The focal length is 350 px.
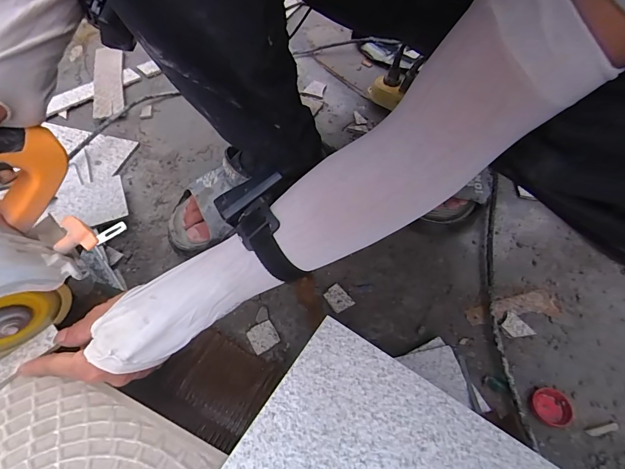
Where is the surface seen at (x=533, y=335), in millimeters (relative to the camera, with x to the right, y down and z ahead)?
(308, 141, 488)

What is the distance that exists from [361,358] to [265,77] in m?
0.295

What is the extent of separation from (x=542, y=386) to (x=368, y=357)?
0.275m

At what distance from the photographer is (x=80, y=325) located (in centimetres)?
32.7

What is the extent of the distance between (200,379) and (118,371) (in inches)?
5.15

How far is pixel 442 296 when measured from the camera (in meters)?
0.516

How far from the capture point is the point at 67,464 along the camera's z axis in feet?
0.973

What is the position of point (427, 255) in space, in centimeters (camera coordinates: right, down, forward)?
(18.2, 3.3, 55.4)

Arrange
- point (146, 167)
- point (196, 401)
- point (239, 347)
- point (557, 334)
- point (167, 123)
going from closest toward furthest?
point (196, 401) < point (239, 347) < point (557, 334) < point (146, 167) < point (167, 123)

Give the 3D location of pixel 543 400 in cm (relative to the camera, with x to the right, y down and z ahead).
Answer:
(29.7, 21.4, 45.0)

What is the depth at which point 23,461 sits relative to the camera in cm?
29.7

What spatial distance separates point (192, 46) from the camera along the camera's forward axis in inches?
11.45

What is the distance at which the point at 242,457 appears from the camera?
11.56 inches

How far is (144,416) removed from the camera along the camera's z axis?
0.317 meters

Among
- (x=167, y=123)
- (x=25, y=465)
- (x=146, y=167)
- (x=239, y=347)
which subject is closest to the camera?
(x=25, y=465)

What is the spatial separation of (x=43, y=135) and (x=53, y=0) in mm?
111

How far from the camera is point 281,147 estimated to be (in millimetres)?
474

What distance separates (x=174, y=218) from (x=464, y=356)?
18.08 inches

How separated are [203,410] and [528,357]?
0.424 meters

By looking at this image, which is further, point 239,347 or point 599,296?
point 599,296

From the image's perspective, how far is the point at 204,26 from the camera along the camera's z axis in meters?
0.277

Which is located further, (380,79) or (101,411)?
(380,79)

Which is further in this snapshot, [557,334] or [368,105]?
[368,105]
